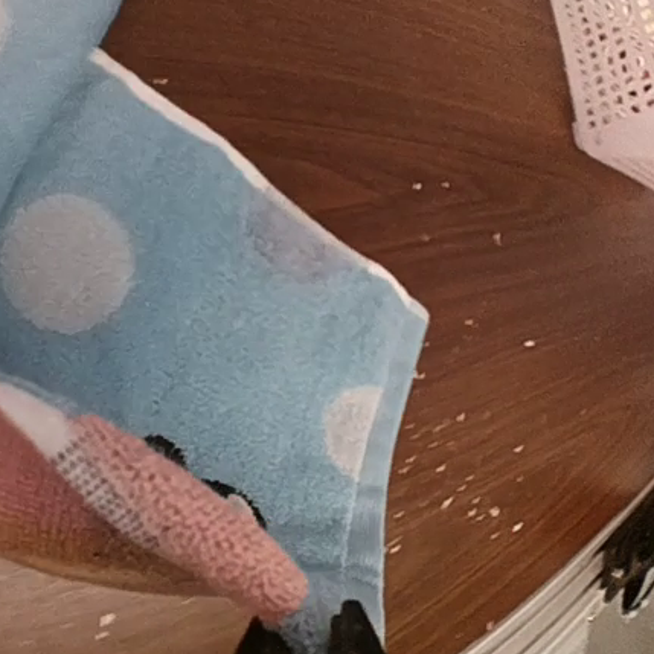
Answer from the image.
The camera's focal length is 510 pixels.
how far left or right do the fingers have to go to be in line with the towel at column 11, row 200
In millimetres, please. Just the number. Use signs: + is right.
-94
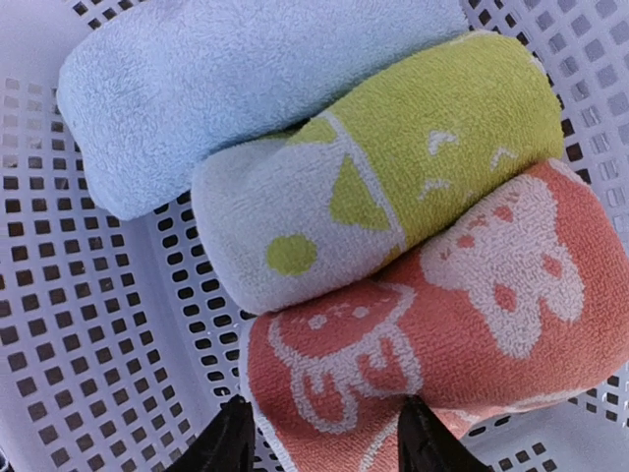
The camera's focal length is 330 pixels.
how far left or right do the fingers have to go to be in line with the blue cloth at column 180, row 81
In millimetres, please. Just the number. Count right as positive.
-54
